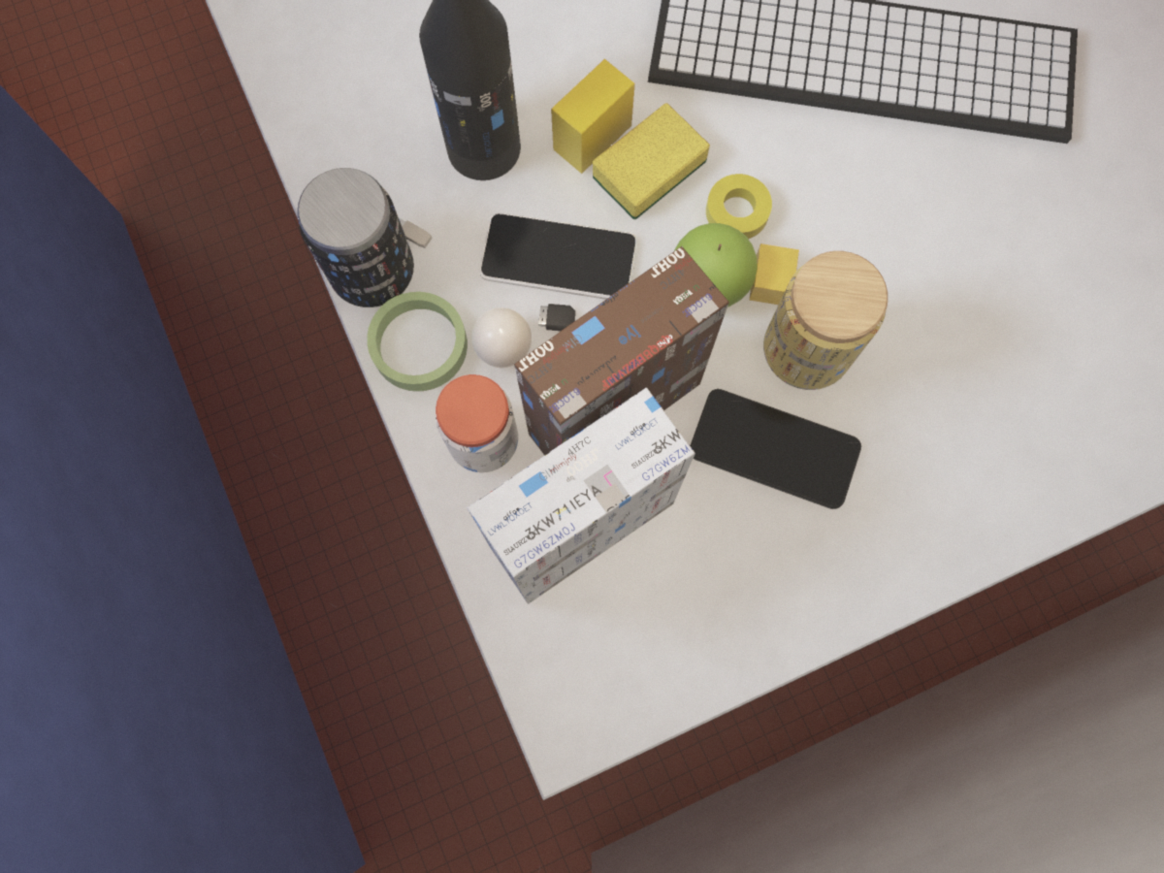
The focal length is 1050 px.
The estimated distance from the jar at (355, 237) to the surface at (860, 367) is 48.9 centimeters.
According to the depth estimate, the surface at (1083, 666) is 115.4 centimeters from the camera.
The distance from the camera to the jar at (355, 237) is 90.5 centimeters.
